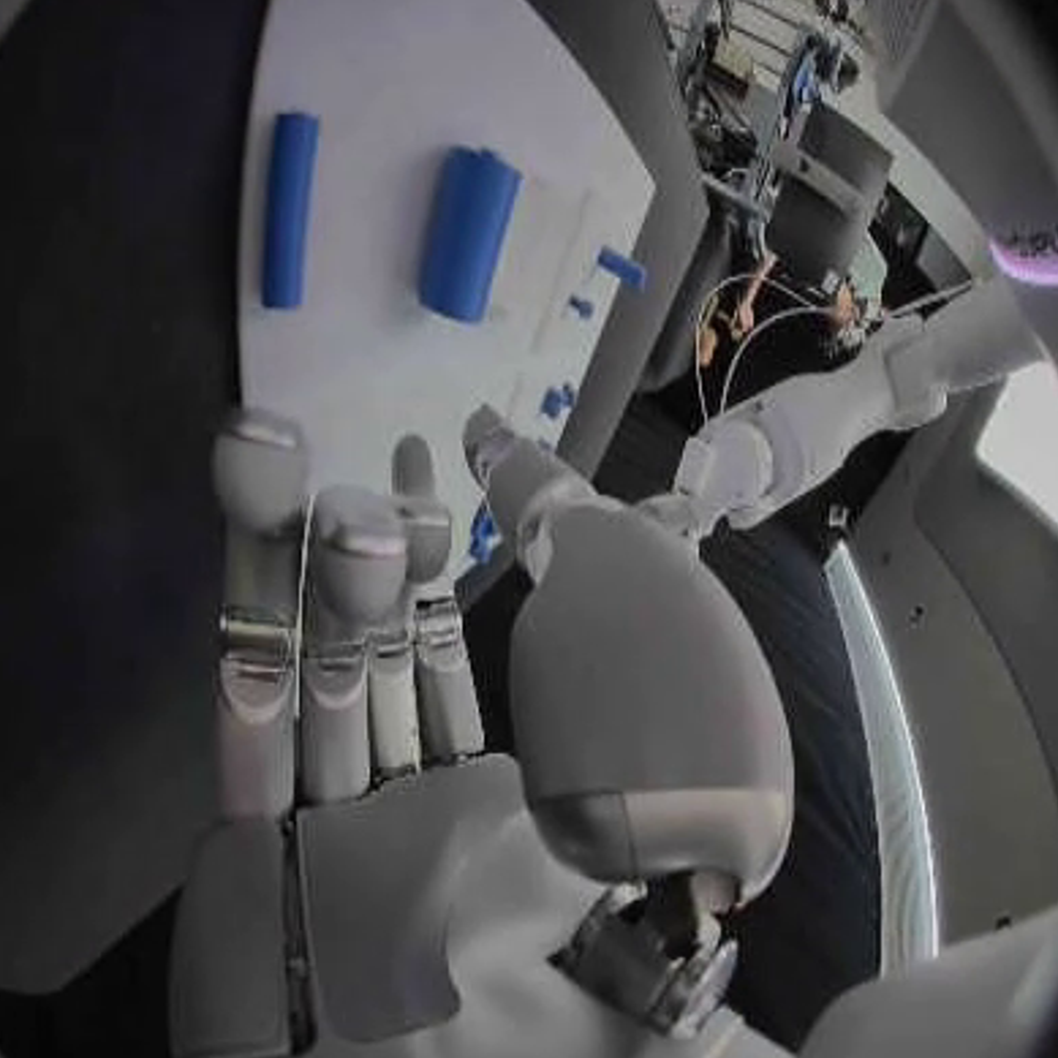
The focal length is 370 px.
The distance between the lens and the cylinder is 5.1 inches.
The object referred to as the cylinder is roughly 2.4 inches long.
